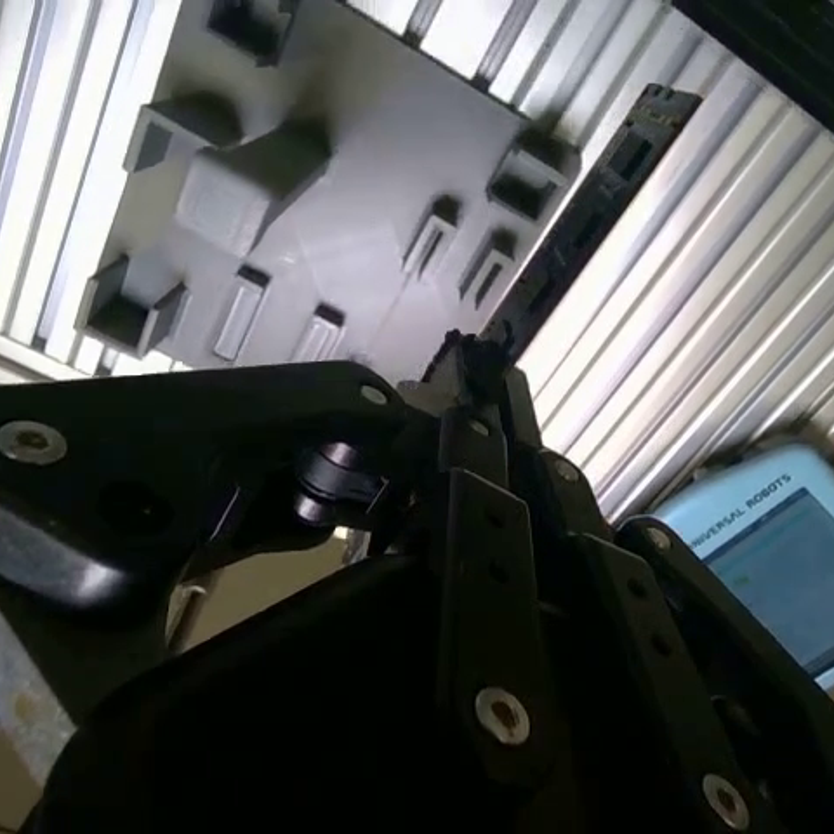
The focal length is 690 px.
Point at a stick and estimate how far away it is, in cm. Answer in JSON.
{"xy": [591, 209], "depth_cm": 14.2}
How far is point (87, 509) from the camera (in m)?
0.068
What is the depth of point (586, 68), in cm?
34.0
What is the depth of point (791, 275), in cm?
39.1
